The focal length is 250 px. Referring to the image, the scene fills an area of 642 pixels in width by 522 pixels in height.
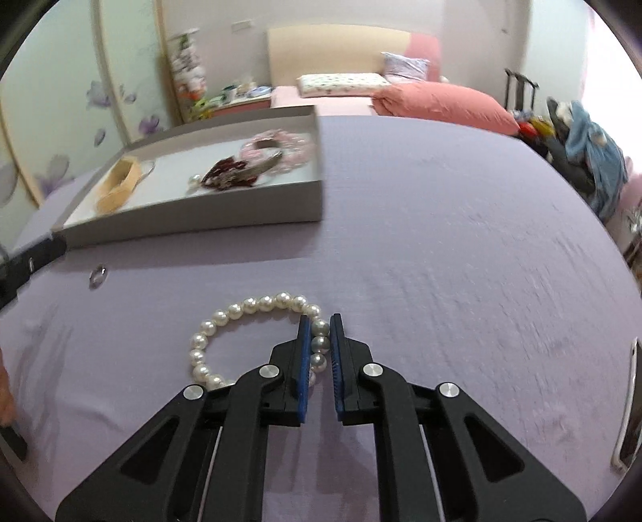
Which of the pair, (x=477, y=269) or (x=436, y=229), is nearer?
(x=477, y=269)

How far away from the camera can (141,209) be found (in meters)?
0.15

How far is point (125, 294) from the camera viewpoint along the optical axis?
5.73 inches

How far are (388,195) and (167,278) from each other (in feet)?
0.62

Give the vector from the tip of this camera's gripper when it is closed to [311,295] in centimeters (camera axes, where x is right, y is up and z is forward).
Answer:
(-0.6, 1.6, 1.5)

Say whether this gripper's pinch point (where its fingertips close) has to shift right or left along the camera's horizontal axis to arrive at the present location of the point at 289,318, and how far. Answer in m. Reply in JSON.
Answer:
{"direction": "left", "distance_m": 0.019}

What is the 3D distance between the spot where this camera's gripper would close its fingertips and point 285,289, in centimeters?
3.5

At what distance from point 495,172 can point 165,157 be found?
45.7cm

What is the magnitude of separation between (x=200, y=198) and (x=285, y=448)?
0.16m

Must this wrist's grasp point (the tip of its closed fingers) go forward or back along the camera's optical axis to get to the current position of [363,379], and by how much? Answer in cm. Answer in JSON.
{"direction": "back", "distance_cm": 5.7}

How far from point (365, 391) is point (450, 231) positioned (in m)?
0.15

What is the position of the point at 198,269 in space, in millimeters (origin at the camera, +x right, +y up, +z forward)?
(-86, -6, 159)

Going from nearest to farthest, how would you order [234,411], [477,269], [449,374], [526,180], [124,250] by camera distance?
[234,411]
[449,374]
[477,269]
[124,250]
[526,180]

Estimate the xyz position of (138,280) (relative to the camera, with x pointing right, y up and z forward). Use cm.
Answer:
(-14.1, -1.6, 15.4)

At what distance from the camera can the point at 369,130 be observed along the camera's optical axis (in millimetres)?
305

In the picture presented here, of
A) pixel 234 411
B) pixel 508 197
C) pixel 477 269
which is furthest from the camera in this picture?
pixel 508 197

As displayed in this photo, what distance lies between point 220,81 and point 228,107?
40.5cm

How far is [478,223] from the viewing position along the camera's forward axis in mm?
182

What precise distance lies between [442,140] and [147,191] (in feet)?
1.29

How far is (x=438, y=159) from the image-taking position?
254mm

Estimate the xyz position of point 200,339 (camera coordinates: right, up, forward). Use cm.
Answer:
(-6.8, -4.4, 12.3)

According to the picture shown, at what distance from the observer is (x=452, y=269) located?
0.15 meters

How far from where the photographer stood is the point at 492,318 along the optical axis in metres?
0.13

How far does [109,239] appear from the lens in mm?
178

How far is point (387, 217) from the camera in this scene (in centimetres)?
18.7

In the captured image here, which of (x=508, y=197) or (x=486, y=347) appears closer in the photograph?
(x=486, y=347)

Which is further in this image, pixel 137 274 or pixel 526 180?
pixel 526 180
